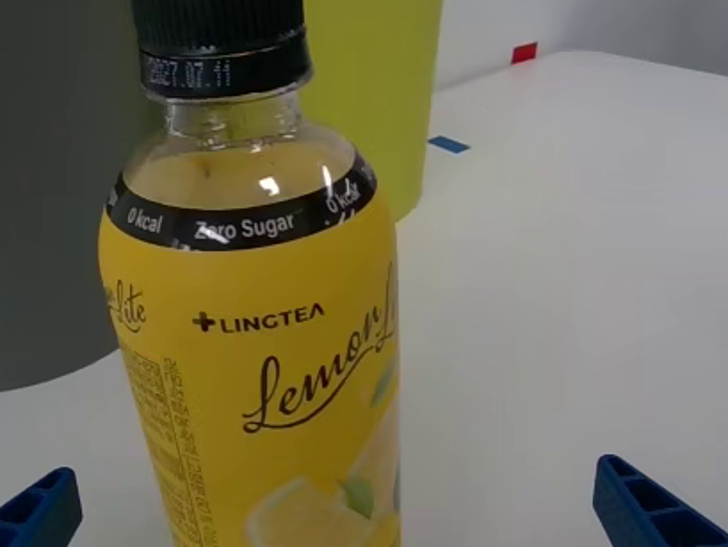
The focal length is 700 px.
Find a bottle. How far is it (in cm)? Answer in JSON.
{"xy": [255, 369], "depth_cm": 13.1}
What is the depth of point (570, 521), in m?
0.26
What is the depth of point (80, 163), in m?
0.31
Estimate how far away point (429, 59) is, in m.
0.44
